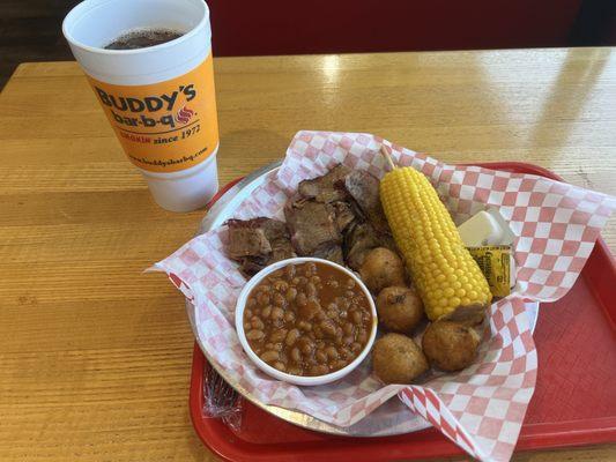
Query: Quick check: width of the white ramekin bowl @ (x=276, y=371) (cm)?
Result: 10.9 cm
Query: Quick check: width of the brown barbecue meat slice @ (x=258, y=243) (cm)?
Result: 5.5 cm
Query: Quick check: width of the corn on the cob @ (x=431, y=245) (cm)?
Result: 5.1 cm
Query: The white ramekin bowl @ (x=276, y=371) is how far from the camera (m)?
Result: 0.557 m
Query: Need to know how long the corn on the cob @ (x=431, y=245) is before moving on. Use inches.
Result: 5.2 in
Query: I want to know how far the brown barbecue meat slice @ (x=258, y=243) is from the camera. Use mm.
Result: 628 mm
